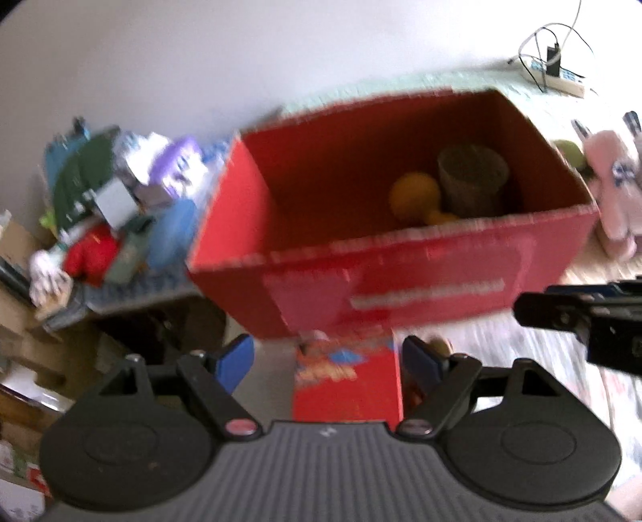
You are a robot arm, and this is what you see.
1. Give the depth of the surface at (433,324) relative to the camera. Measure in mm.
Approx. 257 millimetres.
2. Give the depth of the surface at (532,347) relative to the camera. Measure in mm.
Approx. 219 millimetres.
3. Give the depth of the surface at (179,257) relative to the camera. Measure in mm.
Approx. 430 millimetres.
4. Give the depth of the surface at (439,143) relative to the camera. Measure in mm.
Approx. 309 millimetres.
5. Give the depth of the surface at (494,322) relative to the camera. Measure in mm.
Approx. 241 millimetres.
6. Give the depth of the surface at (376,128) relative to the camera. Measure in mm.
Approx. 298 millimetres.
